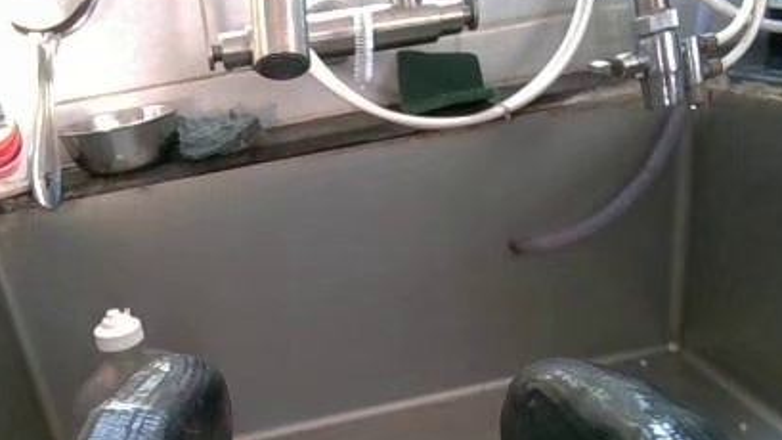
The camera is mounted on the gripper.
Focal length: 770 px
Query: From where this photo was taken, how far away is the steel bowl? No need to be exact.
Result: 51 centimeters
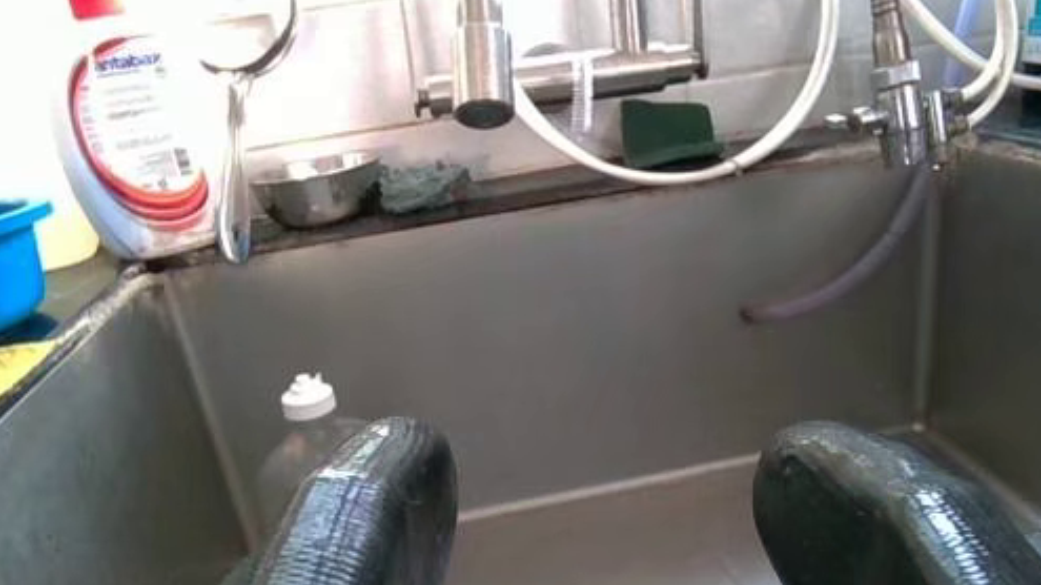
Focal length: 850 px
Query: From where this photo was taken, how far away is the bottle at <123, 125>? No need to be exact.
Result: 48 centimeters
